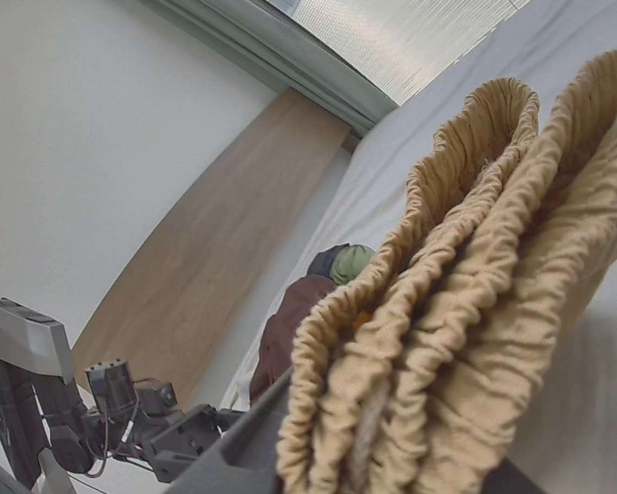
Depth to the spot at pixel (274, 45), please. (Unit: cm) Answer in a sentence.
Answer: The camera sees the spot at pixel (274, 45) at a depth of 110.9 cm.
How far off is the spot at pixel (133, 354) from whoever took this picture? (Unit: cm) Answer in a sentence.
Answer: The spot at pixel (133, 354) is at a depth of 81.4 cm.
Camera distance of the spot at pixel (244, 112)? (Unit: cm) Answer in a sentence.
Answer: The z-distance from the camera to the spot at pixel (244, 112) is 125.7 cm.
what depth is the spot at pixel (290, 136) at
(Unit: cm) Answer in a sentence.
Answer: From the lens, the spot at pixel (290, 136) is about 123.8 cm away.
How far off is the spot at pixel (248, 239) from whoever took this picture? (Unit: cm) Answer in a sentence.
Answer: From where the picture was taken, the spot at pixel (248, 239) is about 104.6 cm away.
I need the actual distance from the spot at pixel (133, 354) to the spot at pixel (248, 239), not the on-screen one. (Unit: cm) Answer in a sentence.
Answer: Measured point to point, the spot at pixel (133, 354) and the spot at pixel (248, 239) are 54.6 cm apart.
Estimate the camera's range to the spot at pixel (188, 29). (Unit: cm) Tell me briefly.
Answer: The spot at pixel (188, 29) sits 121.4 cm from the camera.
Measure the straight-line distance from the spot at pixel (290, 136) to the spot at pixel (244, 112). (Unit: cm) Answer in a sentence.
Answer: A string stretched from the spot at pixel (290, 136) to the spot at pixel (244, 112) would measure 25.9 cm.
